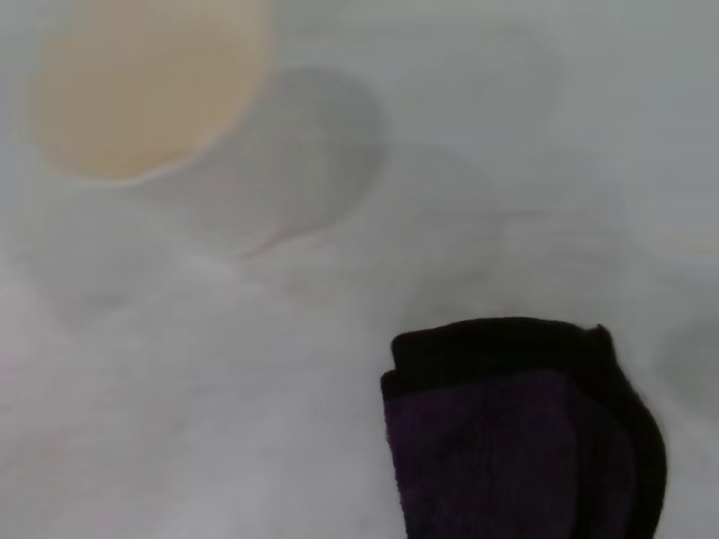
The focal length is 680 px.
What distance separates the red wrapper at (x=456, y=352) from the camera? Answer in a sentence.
I'd need a view that shows the red wrapper, and this one doesn't.

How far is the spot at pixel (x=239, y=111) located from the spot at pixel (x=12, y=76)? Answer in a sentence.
The spot at pixel (x=12, y=76) lies at a distance from the spot at pixel (x=239, y=111) of about 126 mm.

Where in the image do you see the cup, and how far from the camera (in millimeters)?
(x=146, y=85), 325 mm

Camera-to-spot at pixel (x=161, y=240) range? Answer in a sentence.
From the viewpoint of this photo, the spot at pixel (x=161, y=240) is 306 mm away.

